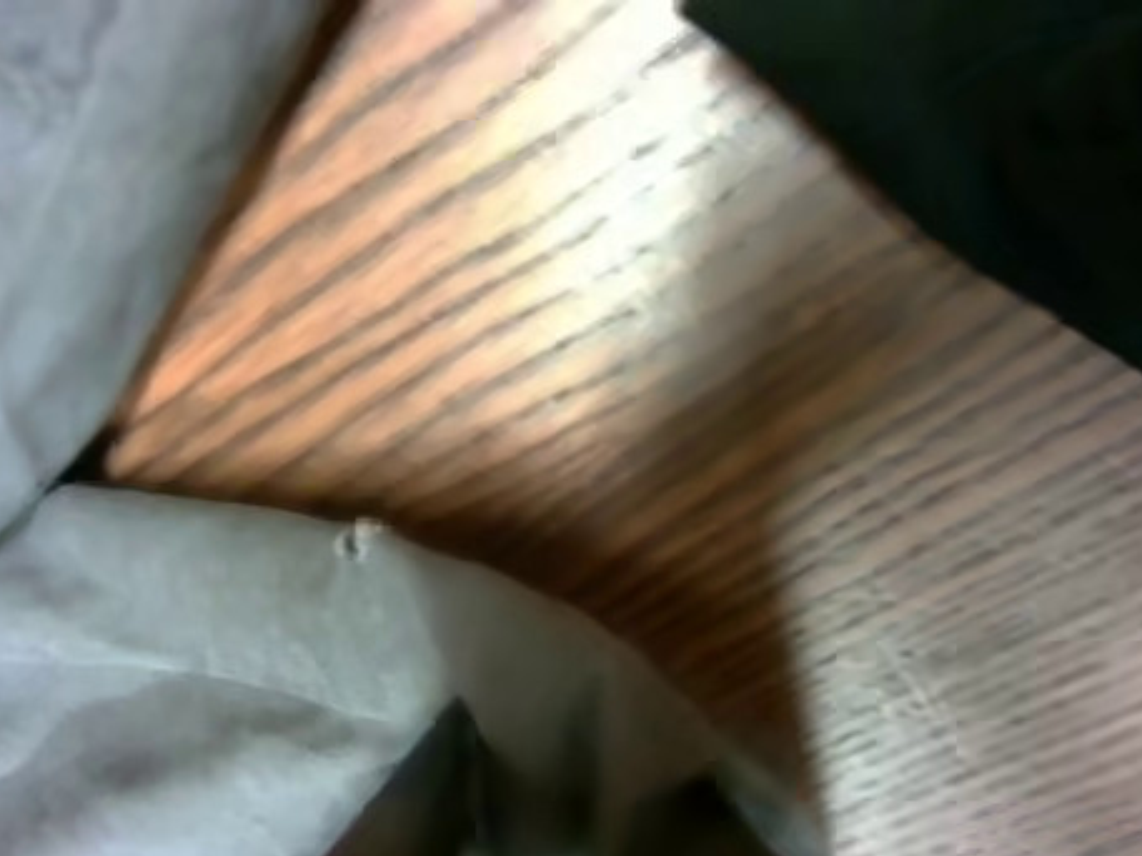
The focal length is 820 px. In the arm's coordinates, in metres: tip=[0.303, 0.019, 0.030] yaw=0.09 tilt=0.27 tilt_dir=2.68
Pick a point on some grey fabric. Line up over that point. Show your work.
Grey fabric: pixel (1, 138)
Spot straight below the gripper: (606, 594)
Gap right in the image: about -0.105 m
Gap up in the image: about 0.072 m
Image right, in the arm's axes = (cos(yaw), sin(yaw)) = (cos(0.09), sin(0.09)) = (0.996, 0.090)
Image up, in the arm's axes = (-sin(yaw), cos(yaw)) = (-0.090, 0.996)
Move = gap right * image right + gap up * image up = -0.105 * (0.996, 0.090) + 0.072 * (-0.090, 0.996) = (-0.111, 0.062) m
Target = tip + move = (0.303, 0.019) + (-0.111, 0.062) = (0.192, 0.081) m
Distance to move = sqrt((-0.111)^2 + 0.062^2) = 0.127 m
Lined up to begin with (within 0.02 m)? 0.127 >= 0.02, so no
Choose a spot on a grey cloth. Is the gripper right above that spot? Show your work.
Grey cloth: pixel (118, 692)
Spot straight below the gripper: (606, 594)
Gap right in the image: about -0.095 m
Gap up in the image: about -0.031 m
Image right, in the arm's axes = (cos(yaw), sin(yaw)) = (cos(0.09), sin(0.09)) = (0.996, 0.090)
Image up, in the arm's axes = (-sin(yaw), cos(yaw)) = (-0.090, 0.996)
Move = gap right * image right + gap up * image up = -0.095 * (0.996, 0.090) + (-0.031) * (-0.090, 0.996) = (-0.092, -0.039) m
Target = tip + move = (0.303, 0.019) + (-0.092, -0.039) = (0.211, -0.020) m
Distance to move = sqrt((-0.092)^2 + (-0.039)^2) = 0.100 m
Lined up (within 0.02 m)? 0.100 >= 0.02, so no
